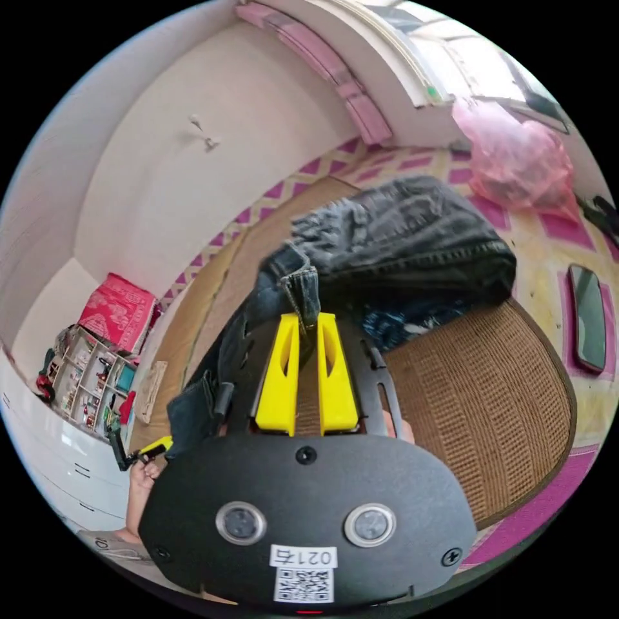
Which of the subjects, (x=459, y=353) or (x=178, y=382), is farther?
(x=178, y=382)

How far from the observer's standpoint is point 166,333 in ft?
4.609

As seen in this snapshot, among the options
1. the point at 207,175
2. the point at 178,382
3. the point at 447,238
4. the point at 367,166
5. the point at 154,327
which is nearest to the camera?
the point at 447,238

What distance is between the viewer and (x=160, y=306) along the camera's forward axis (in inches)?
89.66

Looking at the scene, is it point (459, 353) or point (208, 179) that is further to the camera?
point (208, 179)

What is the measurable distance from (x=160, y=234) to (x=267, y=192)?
1.399 m

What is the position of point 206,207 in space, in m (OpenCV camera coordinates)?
(-1.128, -1.138, 1.526)

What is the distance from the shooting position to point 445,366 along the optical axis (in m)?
0.244

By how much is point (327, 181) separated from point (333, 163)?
13.52 inches

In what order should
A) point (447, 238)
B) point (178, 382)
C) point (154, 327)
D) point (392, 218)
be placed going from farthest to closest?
point (154, 327), point (178, 382), point (392, 218), point (447, 238)

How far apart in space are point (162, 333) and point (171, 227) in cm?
119.3

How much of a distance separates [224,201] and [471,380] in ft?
7.072

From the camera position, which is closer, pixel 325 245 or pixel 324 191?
pixel 325 245

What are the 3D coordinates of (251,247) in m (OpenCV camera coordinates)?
(-0.426, -0.476, 1.166)

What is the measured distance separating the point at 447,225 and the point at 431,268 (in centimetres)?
7.4

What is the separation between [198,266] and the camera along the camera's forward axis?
6.395ft

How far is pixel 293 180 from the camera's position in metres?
1.428

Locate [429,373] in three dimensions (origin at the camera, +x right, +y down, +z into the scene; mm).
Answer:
(188, 92, 254)

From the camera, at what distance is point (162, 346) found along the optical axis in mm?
1244

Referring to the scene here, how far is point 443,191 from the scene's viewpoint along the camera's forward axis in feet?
0.769

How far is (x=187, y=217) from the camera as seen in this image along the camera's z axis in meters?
1.552

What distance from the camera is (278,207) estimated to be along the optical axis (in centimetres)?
154.5

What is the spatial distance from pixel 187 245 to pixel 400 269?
2350 millimetres
